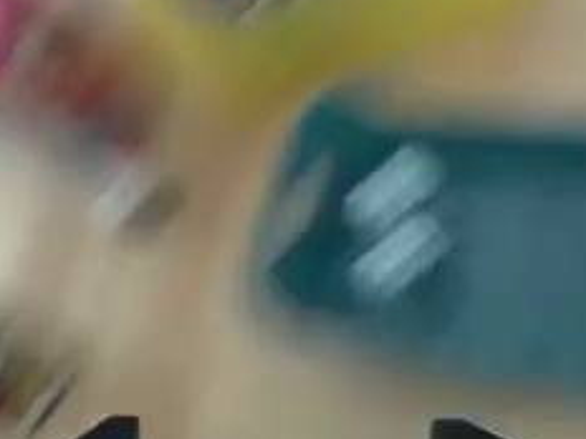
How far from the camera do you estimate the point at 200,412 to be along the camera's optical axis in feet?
1.212

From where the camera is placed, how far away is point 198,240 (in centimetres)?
40.6

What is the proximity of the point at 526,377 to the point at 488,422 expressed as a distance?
0.022 m

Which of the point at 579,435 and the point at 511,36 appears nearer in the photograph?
the point at 579,435

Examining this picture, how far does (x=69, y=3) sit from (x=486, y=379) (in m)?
0.254

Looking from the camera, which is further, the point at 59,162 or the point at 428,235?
the point at 59,162

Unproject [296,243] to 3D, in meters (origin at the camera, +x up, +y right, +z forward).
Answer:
(-0.010, 0.001, 0.335)

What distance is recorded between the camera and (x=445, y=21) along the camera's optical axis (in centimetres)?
38.0

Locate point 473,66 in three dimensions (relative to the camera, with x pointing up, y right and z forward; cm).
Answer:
(6.6, 7.8, 37.7)

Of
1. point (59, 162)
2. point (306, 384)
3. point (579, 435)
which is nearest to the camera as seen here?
point (579, 435)

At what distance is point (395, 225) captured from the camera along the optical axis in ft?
1.060

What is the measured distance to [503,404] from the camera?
0.314 m

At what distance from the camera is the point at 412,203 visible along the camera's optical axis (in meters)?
0.326

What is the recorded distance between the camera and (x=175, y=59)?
39.1cm

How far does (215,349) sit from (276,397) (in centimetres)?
4.0

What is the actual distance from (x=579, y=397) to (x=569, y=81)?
0.429 ft

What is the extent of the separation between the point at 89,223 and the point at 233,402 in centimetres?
14.2

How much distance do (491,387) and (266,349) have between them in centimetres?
10.1

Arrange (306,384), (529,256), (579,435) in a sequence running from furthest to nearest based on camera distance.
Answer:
(306,384), (529,256), (579,435)

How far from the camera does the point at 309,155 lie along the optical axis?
33.6 cm

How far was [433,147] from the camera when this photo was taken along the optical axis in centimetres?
35.1

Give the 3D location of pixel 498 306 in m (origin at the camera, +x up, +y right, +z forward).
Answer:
(-0.035, 0.080, 0.328)

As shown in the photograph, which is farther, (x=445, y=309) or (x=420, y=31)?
(x=420, y=31)
